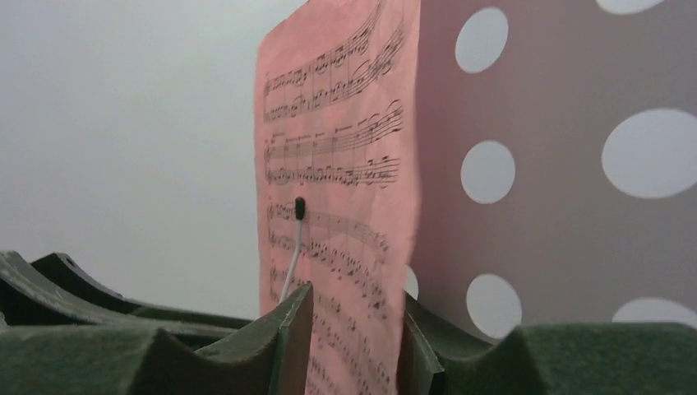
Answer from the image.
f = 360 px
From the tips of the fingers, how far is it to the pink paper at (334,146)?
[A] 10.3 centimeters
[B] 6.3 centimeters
[B] 6.3 centimeters

